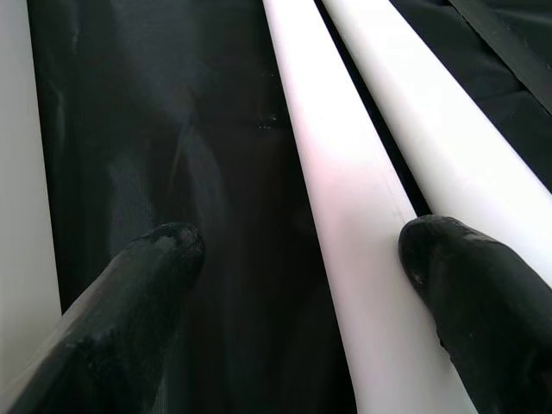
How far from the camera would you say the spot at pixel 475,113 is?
around 13.1 centimeters
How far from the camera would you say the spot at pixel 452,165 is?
around 12.0 centimeters
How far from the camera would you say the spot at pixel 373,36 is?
around 16.1 centimeters
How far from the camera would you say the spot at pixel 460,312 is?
around 7.2 centimeters
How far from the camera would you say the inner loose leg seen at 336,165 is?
around 12.2 centimeters
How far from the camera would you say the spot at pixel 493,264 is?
around 6.8 centimeters
